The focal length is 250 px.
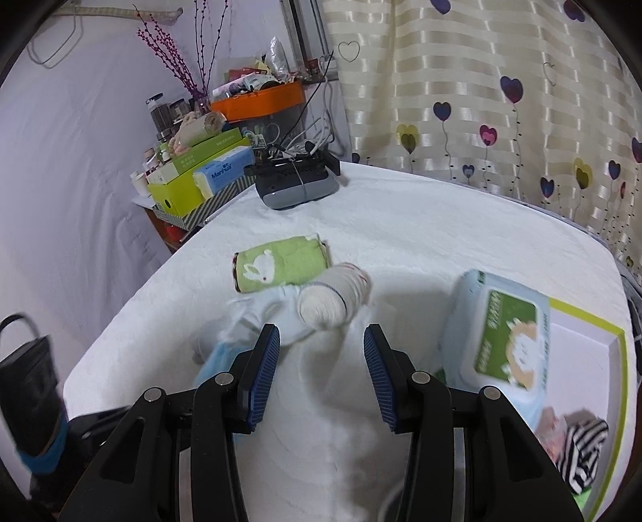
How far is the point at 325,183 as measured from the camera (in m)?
0.41

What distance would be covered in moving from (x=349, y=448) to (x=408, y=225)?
0.28 m

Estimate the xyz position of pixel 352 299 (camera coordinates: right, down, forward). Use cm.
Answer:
(2.8, 2.6, 20.7)

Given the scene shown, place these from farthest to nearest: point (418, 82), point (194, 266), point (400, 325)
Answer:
point (418, 82) → point (194, 266) → point (400, 325)

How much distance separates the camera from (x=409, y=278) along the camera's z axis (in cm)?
26.4

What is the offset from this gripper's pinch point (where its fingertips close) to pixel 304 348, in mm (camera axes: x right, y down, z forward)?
(-15, 40, 100)

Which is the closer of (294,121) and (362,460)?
(362,460)

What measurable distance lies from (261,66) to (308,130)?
282 mm

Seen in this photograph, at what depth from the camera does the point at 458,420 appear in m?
0.06

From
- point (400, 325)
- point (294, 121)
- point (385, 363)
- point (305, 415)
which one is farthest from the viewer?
point (294, 121)

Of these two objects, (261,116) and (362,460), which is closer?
(362,460)

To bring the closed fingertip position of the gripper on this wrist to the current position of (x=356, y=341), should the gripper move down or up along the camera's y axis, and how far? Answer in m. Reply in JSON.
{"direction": "down", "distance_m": 0.032}

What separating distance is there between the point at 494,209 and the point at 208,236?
0.49 metres

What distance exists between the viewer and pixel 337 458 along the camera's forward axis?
0.15 m

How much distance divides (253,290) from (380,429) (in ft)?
0.66

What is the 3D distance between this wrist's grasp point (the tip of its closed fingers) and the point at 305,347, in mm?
109

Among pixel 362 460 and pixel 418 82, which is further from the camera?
pixel 418 82

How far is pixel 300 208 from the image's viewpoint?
405 millimetres

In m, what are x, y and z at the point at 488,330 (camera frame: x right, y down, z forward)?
(0.116, 0.042, 0.137)

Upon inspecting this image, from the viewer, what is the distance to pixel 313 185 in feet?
1.30

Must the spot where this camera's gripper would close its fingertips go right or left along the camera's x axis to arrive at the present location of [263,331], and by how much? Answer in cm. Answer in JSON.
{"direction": "left", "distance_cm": 2.7}

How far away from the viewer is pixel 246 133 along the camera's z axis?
0.64m

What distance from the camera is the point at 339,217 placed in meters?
0.37

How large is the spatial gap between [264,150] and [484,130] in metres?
0.48

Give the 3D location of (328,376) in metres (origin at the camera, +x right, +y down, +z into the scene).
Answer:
(0.008, 0.095, 0.206)

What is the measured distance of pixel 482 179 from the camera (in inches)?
19.01

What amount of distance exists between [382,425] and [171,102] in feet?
4.15
